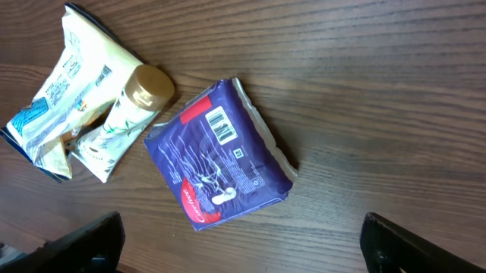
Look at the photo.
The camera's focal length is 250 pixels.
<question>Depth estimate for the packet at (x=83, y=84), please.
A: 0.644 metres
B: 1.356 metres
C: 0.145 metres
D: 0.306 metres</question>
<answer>D: 0.306 metres</answer>
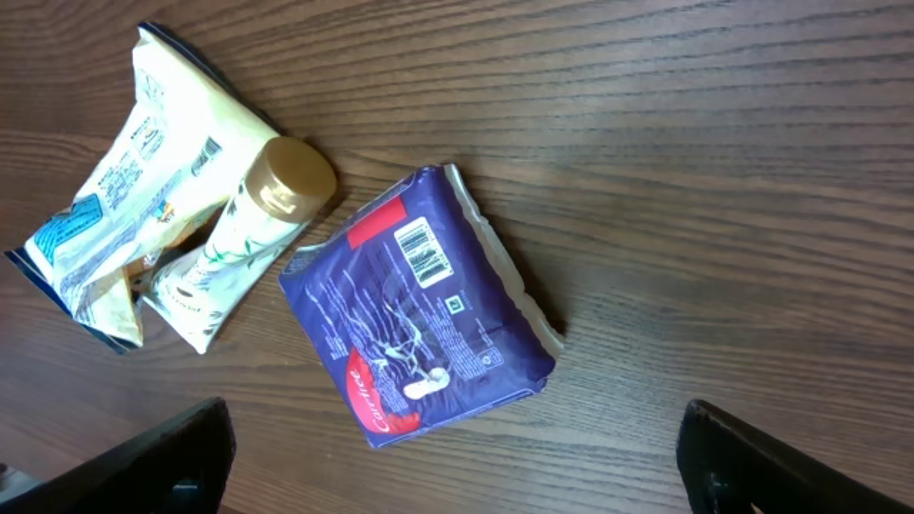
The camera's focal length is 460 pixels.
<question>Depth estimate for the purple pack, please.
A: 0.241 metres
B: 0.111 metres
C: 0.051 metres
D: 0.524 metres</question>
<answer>A: 0.241 metres</answer>
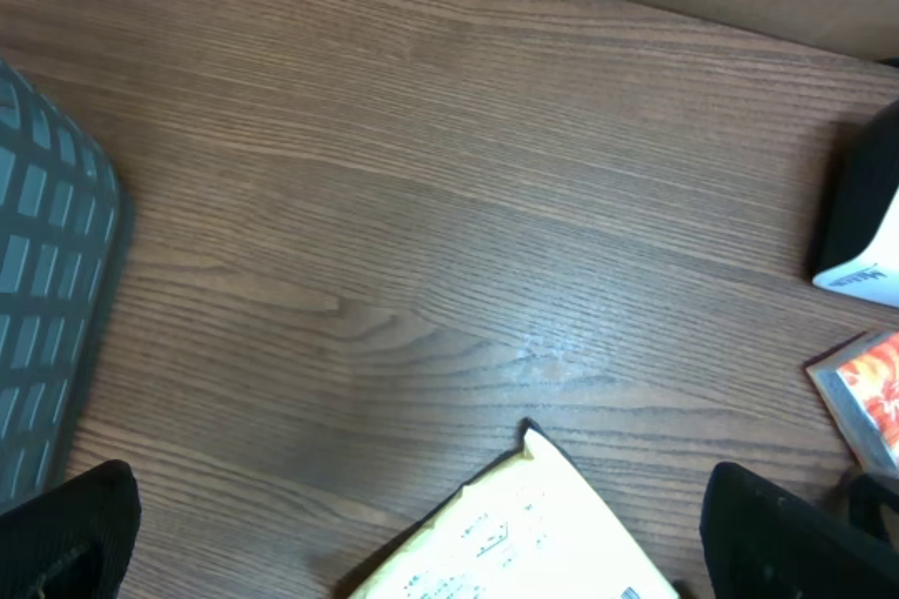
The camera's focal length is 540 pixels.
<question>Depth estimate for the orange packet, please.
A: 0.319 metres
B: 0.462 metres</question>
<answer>A: 0.319 metres</answer>
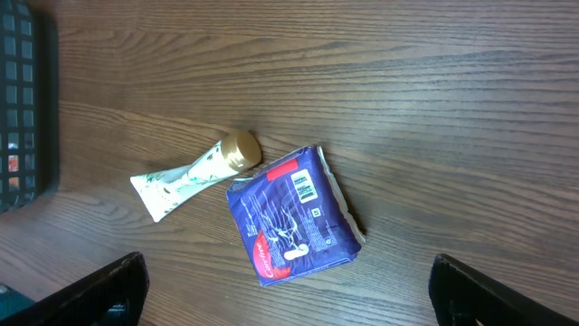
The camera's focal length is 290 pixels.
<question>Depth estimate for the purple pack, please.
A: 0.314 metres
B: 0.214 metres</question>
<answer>A: 0.314 metres</answer>
